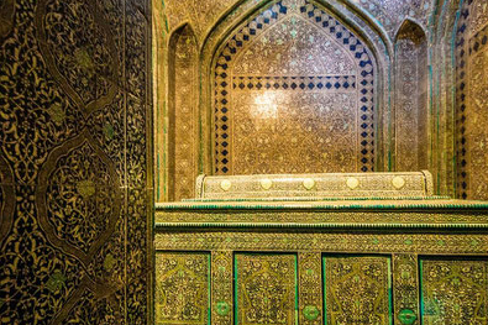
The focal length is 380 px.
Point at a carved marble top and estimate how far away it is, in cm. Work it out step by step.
Position in the image: (318, 185)
Opposite edges: (197, 188), (431, 185)
Apparent size = √((431 - 197)² + (188 - 185)²) = 234 px
True size ≈ 181.9 cm
Depth = focal length · true size / apparent size = 380 · 181.9 / 234 = 295.4 cm
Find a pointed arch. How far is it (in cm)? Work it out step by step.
Position in the image: (329, 25)
Opposite edges: (205, 42), (386, 87)
Apparent size = √((386 - 205)² + (87 - 42)²) = 187 px
True size ≈ 198.7 cm
Depth = focal length · true size / apparent size = 380 · 198.7 / 187 = 403.8 cm
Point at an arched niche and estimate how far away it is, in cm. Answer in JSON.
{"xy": [295, 84], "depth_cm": 409.2}
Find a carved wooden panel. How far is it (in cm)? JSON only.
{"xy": [457, 300], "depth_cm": 198.7}
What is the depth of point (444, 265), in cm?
201.2
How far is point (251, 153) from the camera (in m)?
4.176
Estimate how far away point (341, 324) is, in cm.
206.7
